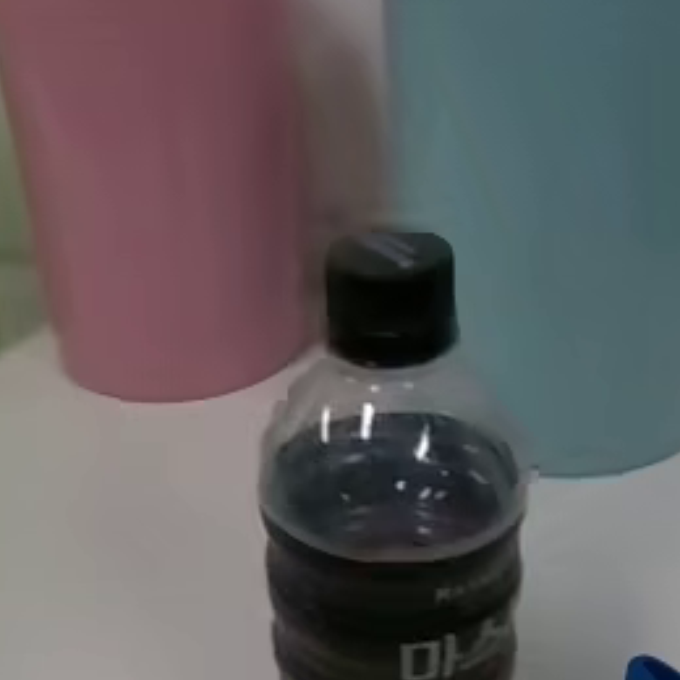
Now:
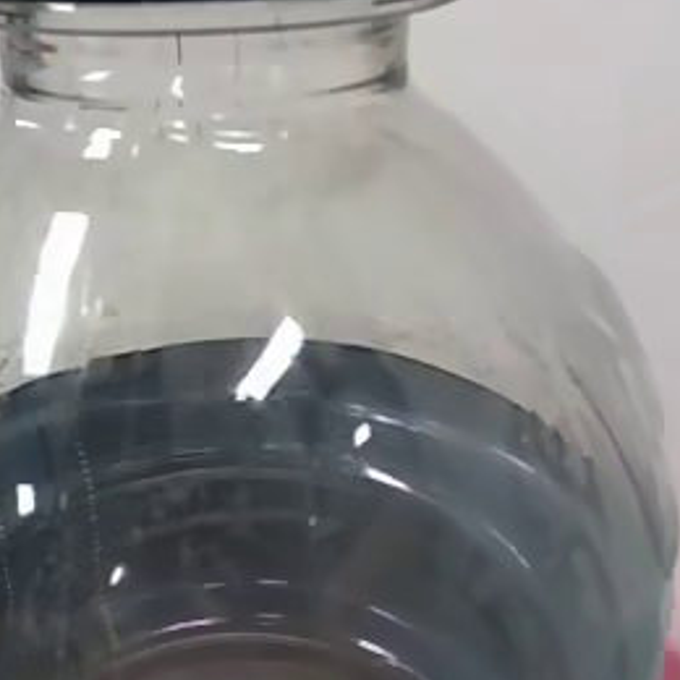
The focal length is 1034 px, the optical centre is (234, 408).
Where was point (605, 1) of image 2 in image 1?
out of view
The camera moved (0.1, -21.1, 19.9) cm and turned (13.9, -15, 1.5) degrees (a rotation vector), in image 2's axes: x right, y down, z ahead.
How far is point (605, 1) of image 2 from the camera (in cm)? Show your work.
Match in image 1: out of view, so can't triangulate
Estimated depth ~ 32.9 cm
